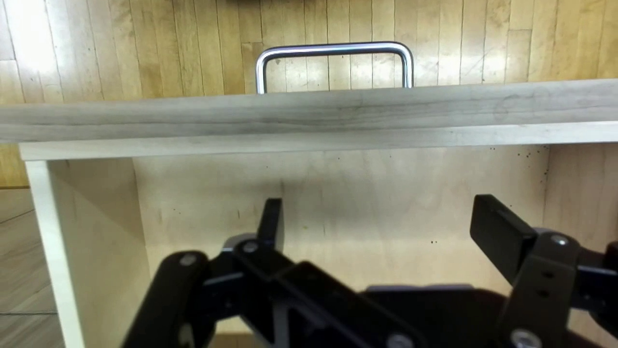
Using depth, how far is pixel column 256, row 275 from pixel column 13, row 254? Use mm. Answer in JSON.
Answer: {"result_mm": 611}
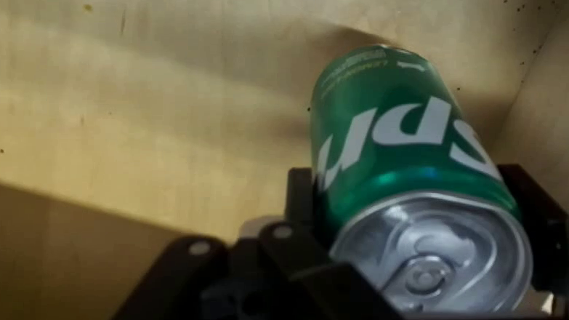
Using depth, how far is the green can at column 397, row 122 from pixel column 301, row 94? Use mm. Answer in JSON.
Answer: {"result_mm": 105}
